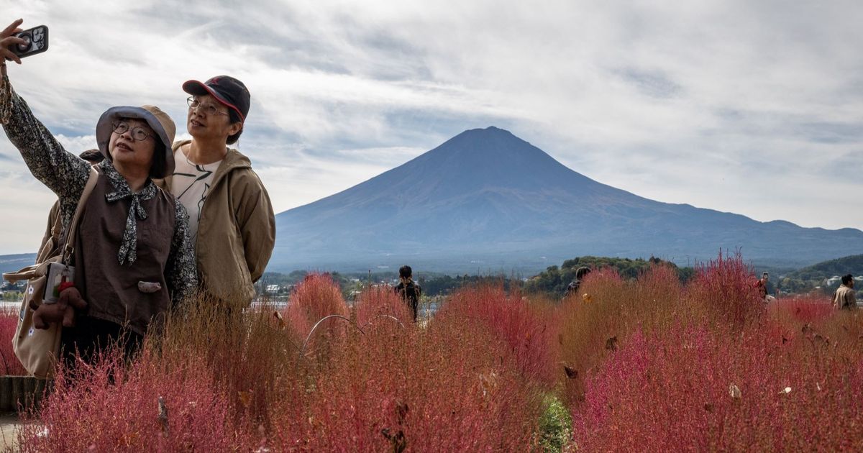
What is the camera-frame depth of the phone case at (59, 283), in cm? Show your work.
Edges: (58, 262), (53, 303)
Real span parallel to the image plane ≈ 16.1 cm
Apparent span = √((58 − 53)² + (303 − 262)²) = 41 px
Focal length ≈ 710 px
Depth = focal length × real span / apparent span = 710 × 16.1 / 41 = 278.8 cm
